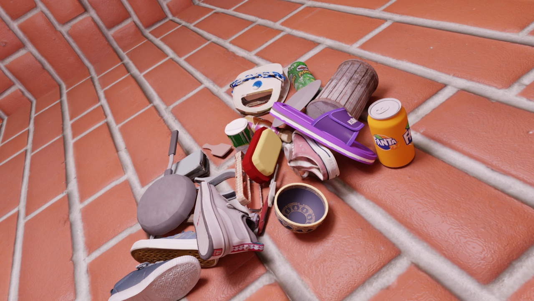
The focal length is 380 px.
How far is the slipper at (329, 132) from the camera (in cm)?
87.8
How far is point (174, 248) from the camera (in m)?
0.85
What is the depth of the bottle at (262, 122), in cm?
110.8
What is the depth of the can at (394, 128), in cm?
82.7
